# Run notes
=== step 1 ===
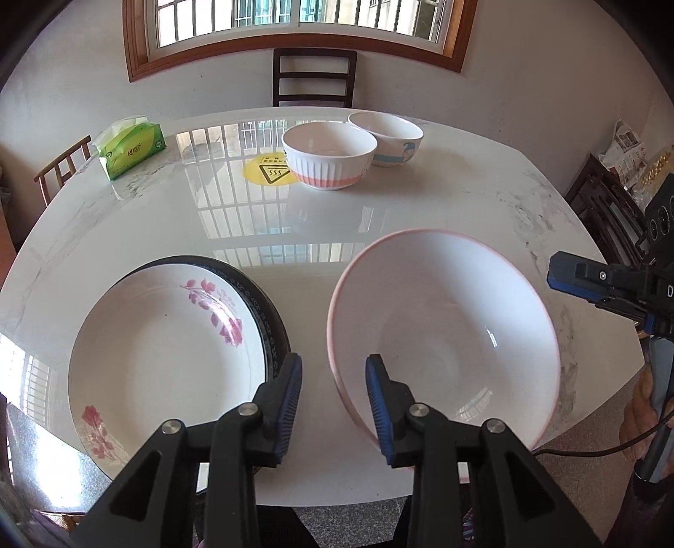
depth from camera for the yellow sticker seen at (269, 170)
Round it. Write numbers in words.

thirty-three centimetres

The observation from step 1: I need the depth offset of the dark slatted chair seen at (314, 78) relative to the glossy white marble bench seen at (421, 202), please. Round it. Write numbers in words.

fifty centimetres

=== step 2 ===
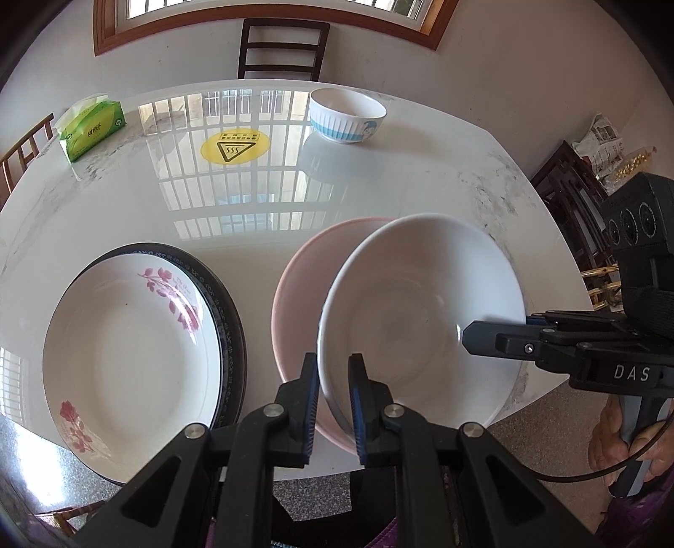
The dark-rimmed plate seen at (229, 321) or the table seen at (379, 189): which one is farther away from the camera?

the table

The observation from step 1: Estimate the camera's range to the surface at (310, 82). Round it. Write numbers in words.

eighty-four centimetres

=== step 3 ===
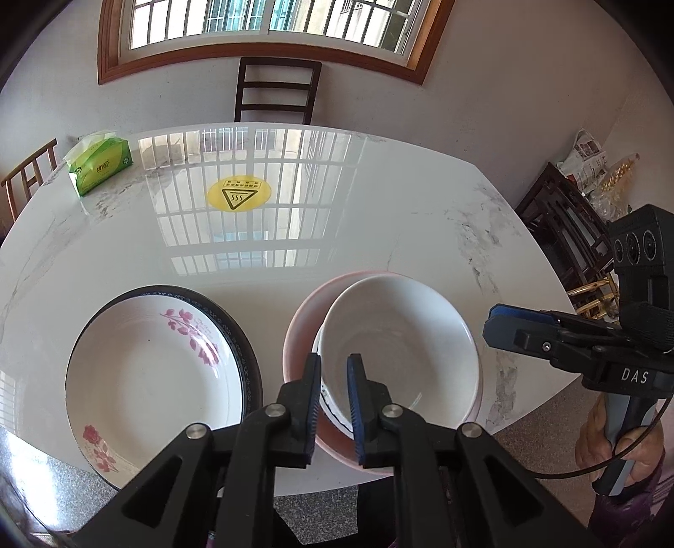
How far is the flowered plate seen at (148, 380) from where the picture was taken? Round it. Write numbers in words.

seventeen centimetres

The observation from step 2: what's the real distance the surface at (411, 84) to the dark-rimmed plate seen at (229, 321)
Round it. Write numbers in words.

one hundred thirty-six centimetres

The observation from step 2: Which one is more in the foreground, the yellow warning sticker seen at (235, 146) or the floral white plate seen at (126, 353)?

the floral white plate

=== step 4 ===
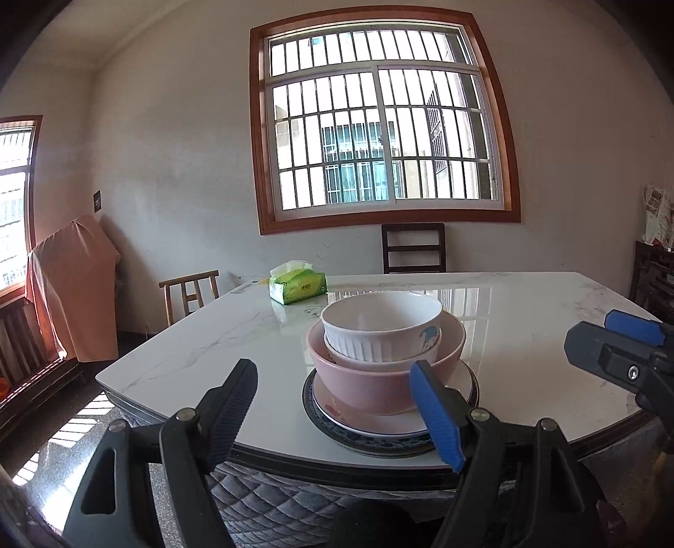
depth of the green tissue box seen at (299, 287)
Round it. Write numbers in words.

sixty-five centimetres

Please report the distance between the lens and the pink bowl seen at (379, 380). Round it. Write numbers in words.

seventeen centimetres

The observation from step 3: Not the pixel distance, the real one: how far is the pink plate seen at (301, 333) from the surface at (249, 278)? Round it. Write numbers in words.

thirteen centimetres

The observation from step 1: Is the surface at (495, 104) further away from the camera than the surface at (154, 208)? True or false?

true

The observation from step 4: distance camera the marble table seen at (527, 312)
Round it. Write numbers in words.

forty-four centimetres

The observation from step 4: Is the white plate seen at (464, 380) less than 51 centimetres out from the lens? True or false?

true

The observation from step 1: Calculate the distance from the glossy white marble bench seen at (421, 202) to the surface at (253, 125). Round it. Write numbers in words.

thirty-seven centimetres

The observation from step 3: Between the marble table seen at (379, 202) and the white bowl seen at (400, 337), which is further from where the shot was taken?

the marble table

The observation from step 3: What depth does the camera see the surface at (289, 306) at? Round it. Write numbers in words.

twenty-six centimetres

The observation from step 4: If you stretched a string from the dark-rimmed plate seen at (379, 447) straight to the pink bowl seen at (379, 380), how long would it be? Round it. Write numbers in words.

seven centimetres

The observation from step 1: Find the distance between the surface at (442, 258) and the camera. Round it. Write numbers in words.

seventeen centimetres

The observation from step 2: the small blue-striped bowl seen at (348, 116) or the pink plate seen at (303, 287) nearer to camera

the pink plate

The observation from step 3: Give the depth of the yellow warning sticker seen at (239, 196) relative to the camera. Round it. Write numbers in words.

thirty-five centimetres

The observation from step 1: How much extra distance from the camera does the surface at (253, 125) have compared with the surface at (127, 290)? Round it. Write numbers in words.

twenty-six centimetres

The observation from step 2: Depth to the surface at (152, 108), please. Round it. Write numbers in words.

thirty-three centimetres

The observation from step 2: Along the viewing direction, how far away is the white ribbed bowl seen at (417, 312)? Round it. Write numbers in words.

fifteen centimetres

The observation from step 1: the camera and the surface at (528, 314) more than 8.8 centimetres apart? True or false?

true

